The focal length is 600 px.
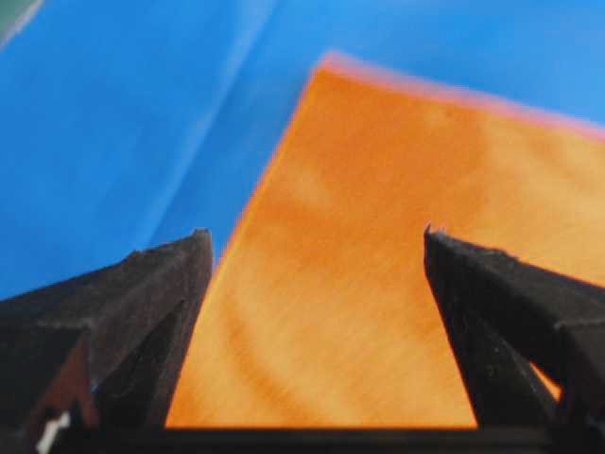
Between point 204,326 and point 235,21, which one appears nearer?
point 204,326

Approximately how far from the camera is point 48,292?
98 millimetres

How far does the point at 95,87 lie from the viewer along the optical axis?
0.414m

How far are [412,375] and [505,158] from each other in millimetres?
167

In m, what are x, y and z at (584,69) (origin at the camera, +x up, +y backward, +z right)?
(0.119, -0.465, 0.228)

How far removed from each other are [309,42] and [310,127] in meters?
0.092

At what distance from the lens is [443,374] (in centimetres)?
31.1

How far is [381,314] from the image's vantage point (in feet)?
1.076

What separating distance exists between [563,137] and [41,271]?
344mm

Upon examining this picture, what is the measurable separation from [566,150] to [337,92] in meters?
0.160

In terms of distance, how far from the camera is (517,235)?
360 millimetres

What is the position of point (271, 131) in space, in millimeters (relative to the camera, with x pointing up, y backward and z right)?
(61, -400, -13)

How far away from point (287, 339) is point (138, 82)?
21.7 cm

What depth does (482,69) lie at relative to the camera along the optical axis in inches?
17.95

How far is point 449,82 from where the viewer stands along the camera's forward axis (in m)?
0.443

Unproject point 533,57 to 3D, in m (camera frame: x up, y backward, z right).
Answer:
(0.130, -0.470, 0.190)

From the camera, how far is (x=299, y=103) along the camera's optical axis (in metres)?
0.417

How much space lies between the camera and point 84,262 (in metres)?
0.333

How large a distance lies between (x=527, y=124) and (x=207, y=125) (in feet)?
0.723

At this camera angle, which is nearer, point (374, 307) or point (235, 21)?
point (374, 307)
